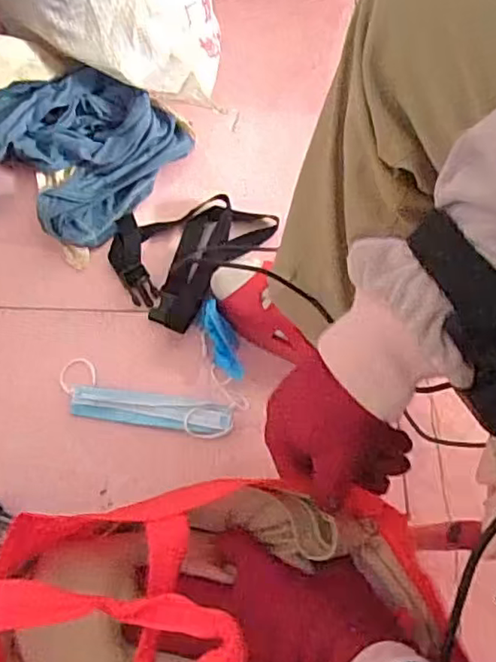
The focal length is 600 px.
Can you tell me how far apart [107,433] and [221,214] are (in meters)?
0.29

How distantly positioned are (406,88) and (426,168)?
0.05 meters

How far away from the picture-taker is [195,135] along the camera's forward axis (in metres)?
0.75

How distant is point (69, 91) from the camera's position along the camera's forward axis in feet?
2.24

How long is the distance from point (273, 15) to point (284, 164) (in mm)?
247

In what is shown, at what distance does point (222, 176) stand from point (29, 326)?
11.97 inches

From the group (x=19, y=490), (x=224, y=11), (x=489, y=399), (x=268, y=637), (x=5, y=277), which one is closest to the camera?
(x=489, y=399)

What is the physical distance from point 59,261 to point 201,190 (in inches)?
7.81

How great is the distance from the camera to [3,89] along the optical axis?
65.8cm

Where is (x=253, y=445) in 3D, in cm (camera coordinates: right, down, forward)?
(0.4, 12.1, 65.1)

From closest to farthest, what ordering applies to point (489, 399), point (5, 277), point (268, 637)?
point (489, 399), point (268, 637), point (5, 277)

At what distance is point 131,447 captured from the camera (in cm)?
63.8

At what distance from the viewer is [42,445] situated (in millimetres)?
630

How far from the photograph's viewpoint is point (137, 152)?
723mm

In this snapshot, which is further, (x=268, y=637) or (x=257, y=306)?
(x=257, y=306)

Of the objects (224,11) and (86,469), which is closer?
(86,469)

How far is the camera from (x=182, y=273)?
2.289ft

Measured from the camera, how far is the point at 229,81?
32.56 inches

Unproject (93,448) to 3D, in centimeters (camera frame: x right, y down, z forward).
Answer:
(-16.6, 12.5, 63.7)

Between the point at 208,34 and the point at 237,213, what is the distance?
0.706 ft

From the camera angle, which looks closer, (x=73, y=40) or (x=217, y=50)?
(x=73, y=40)

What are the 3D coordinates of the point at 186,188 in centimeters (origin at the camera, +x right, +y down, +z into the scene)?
(-7.8, -17.9, 74.3)

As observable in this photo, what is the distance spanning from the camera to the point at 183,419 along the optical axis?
643 mm
